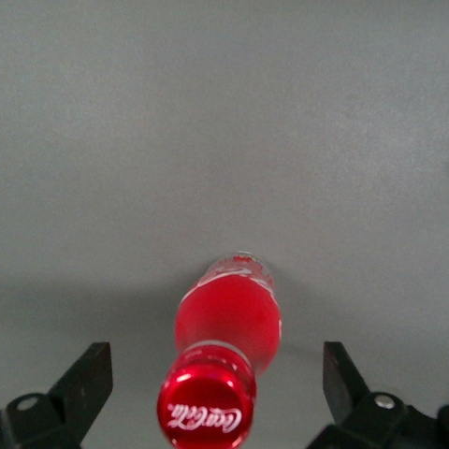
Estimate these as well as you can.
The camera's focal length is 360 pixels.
**Question:** Find: distance between gripper tips and the cap at column 208, row 409. Give it in metres.
**Answer:** 0.053 m

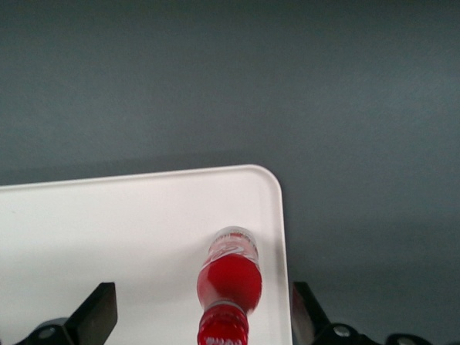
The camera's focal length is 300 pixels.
**Question:** Find: distance between gripper tips and the tray at column 86, row 240. Give it in metres.
**Answer:** 0.243 m

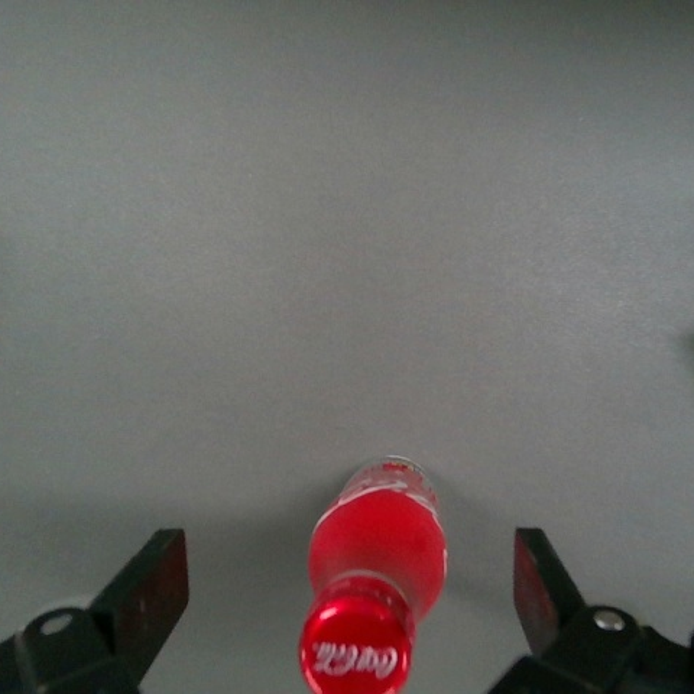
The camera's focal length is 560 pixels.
**Question:** Find: distance between gripper tips and the coke bottle at column 373, row 579. Give it in metres.
**Answer:** 0.013 m

